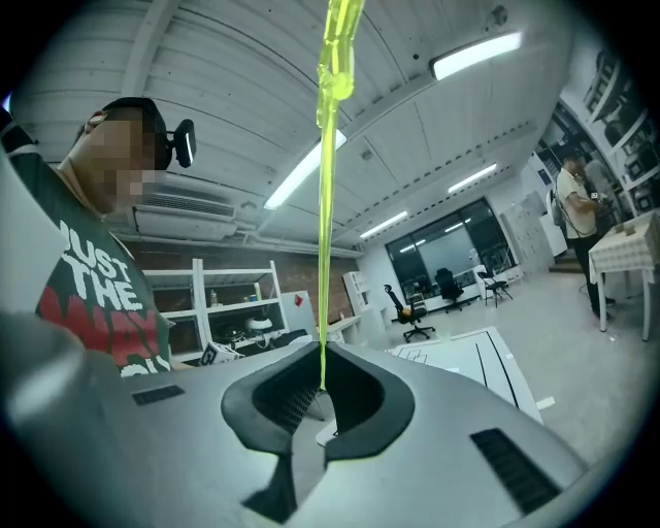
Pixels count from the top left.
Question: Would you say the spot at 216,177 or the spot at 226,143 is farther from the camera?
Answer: My answer is the spot at 216,177.

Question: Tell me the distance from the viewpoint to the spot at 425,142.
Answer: 1.80 m, roughly.

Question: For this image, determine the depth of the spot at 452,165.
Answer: Roughly 2.29 m from the viewpoint.

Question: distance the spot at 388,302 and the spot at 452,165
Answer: 4.21 m

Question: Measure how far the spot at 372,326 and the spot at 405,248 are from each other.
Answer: About 2.86 m, straight-line.

